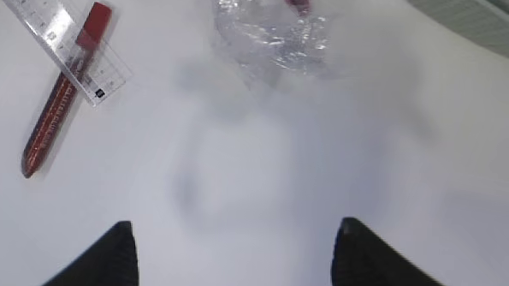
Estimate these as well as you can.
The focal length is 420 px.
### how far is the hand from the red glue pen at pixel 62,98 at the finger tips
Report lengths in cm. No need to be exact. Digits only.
21

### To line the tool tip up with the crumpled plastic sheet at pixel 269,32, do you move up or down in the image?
up

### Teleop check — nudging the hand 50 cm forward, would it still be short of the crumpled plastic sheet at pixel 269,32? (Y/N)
N

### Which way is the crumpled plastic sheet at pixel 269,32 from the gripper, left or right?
right

